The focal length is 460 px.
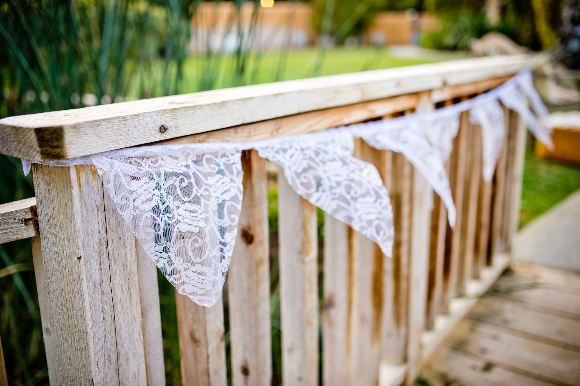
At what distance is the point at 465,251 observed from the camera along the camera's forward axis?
2.13 metres

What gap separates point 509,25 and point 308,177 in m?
12.3

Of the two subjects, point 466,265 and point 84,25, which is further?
point 466,265

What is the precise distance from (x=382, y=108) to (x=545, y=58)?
155cm

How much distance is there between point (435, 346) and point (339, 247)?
923 millimetres

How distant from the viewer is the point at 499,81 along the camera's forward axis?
6.89 feet

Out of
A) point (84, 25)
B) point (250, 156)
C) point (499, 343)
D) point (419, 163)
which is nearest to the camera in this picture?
point (250, 156)

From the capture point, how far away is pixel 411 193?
159 centimetres

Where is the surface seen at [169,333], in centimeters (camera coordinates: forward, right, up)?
(170, -44, -52)

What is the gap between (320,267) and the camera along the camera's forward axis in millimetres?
2398

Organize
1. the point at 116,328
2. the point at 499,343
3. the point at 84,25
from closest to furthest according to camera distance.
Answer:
the point at 116,328 → the point at 84,25 → the point at 499,343

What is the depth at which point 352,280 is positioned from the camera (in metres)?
1.35

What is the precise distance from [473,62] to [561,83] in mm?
4471

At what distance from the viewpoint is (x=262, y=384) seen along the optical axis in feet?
3.71

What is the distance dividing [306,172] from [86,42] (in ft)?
3.48

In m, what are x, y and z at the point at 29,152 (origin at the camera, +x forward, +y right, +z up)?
(0.65, -0.36, 0.06)

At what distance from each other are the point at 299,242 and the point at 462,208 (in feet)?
3.84

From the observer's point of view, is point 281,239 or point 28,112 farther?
point 28,112

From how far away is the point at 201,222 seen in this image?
0.79 m

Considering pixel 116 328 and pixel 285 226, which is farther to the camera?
pixel 285 226

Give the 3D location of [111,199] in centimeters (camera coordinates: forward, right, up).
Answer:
(74, -29, -1)

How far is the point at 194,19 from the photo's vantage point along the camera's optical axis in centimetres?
147

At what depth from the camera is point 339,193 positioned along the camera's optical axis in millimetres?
1032
